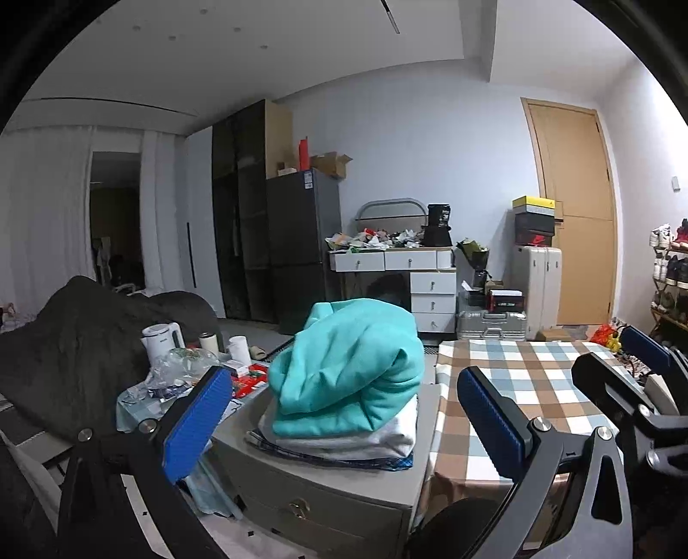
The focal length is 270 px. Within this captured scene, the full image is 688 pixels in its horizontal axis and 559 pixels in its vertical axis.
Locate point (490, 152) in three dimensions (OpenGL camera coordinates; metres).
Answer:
(1.215, 1.161, -1.670)

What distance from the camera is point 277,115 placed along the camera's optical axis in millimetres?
1950

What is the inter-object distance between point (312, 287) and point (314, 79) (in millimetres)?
1879

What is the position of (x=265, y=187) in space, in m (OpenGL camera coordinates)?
(-0.585, 0.839, -1.889)

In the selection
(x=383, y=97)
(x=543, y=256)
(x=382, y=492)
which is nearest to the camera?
(x=382, y=492)

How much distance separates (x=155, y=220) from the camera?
79.01 inches

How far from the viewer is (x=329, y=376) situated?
254 mm

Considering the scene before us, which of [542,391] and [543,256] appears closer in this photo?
[542,391]

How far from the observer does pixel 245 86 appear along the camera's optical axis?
1632mm

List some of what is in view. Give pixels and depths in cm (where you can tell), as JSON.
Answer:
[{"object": "blue plaid garment", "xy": [379, 462], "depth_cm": 27.5}, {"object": "worktop", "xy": [529, 379], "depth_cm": 53.8}, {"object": "white kettle", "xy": [161, 342]}, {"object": "white garment", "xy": [366, 439], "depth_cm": 25.6}, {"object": "grey drawer cabinet", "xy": [318, 503], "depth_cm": 27.0}, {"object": "teal sweatshirt", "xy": [351, 370], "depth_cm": 24.5}]

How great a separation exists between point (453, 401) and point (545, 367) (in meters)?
0.351

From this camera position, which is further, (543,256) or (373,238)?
(373,238)

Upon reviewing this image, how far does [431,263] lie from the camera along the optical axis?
1.679 m

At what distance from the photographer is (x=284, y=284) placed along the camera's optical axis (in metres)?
2.060

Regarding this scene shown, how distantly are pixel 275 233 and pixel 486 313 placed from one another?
5.184ft

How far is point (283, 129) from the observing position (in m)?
2.054

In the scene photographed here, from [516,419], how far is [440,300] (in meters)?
1.745

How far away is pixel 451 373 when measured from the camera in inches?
24.83
